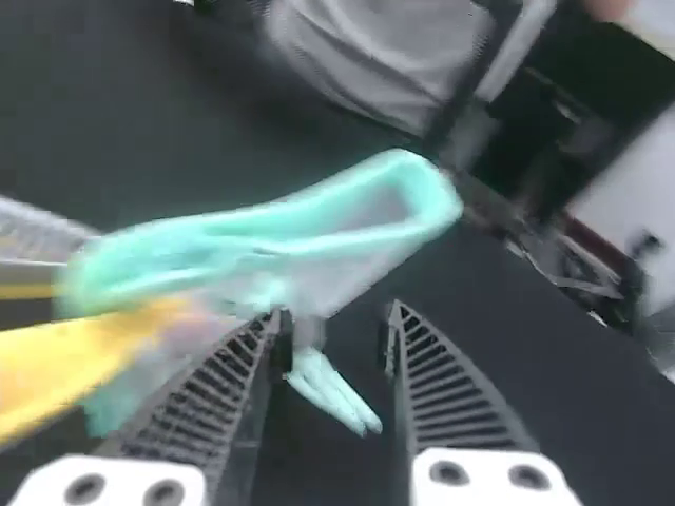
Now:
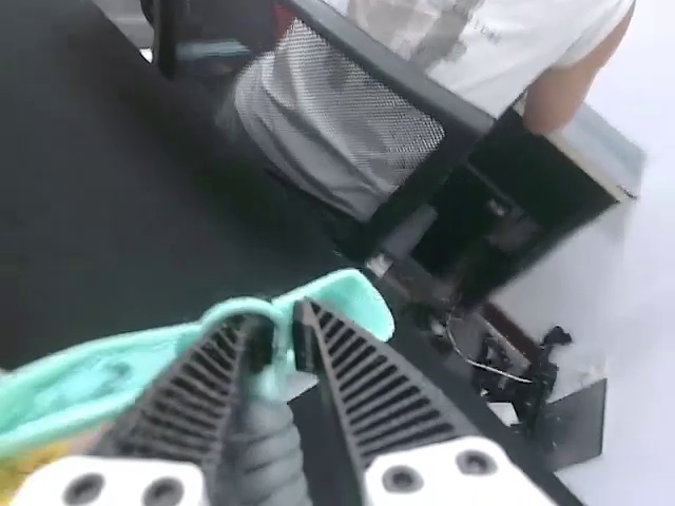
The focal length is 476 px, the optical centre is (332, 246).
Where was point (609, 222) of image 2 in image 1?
out of view
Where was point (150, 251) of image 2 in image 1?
[216, 170]
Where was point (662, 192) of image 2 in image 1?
out of view
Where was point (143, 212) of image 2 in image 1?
[204, 135]
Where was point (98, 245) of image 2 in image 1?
[170, 169]
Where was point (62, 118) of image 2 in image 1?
[117, 57]
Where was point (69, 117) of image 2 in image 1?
[122, 56]
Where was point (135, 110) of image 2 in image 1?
[181, 40]
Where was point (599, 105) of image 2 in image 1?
out of view
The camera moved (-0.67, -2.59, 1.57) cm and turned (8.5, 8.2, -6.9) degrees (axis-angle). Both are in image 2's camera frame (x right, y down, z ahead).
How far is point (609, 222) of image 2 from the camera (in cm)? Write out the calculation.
Same point in image 1: out of view, so can't triangulate
Depth by eye ≈ 153.6 cm
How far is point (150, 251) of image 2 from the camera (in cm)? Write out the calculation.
Same point in image 1: (216, 170)
Lens distortion: small
Without the rotation = (216, 170) rotated by (-8.5, -8.2, 6.9) degrees = (149, 221)
Disparity in y = 221 − 251 = -30 px
Pixels from centre = 221 − 246 = -25 px
Depth = (focal length × move down − pixels from centre × move ahead) / disparity = (476 × (-2.59) − (-25) × 1.57) / (-30) = (-1232.84 − (-39.25)) / (-30) = -1193.59 / (-30) = 39.8 cm
